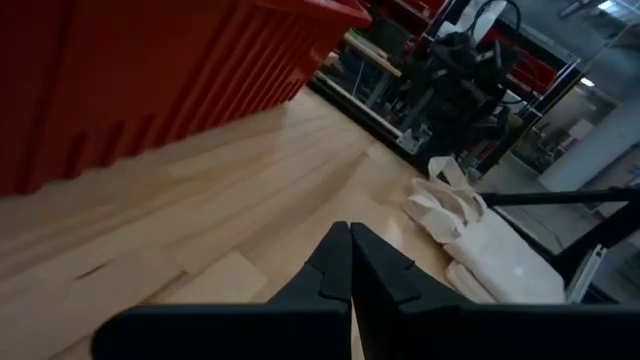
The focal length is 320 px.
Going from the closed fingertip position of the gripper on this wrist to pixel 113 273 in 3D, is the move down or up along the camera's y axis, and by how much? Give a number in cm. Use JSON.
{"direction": "down", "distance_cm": 4.4}

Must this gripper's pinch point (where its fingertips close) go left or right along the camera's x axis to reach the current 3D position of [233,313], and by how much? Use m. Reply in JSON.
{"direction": "left", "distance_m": 0.020}

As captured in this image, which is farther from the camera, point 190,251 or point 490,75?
point 490,75

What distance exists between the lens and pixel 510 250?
56.0 cm

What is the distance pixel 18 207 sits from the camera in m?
0.224

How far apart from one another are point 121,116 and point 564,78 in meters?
4.619

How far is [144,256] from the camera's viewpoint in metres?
0.247

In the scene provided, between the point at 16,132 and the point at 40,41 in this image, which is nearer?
the point at 40,41

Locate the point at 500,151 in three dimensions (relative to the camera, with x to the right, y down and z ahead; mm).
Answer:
(2281, -404, 4120)

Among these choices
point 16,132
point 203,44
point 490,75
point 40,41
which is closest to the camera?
point 40,41

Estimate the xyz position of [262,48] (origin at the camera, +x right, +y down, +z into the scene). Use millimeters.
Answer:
(-66, -149, 357)

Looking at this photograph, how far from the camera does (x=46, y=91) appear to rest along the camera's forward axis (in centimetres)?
18.8

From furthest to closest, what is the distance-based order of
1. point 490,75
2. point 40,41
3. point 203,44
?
point 490,75 > point 203,44 > point 40,41

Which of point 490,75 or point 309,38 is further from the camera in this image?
point 490,75

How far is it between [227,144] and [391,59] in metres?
2.818

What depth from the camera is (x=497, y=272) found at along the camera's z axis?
456mm

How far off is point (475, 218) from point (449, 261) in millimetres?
156

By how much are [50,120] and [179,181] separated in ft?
0.432

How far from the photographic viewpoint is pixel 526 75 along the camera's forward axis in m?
3.745

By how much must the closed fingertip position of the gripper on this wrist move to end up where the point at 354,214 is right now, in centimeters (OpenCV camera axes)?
(3.5, 2.5, 34.4)

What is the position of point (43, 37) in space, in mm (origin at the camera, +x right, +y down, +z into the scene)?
(-142, -74, 163)

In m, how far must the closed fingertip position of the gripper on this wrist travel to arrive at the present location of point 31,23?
0.183

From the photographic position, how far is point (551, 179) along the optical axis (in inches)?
200.48

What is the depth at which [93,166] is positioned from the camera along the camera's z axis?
280 mm

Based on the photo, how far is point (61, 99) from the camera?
0.199 m

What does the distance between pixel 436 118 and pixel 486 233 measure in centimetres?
27.1

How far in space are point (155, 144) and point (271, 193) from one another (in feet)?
0.448
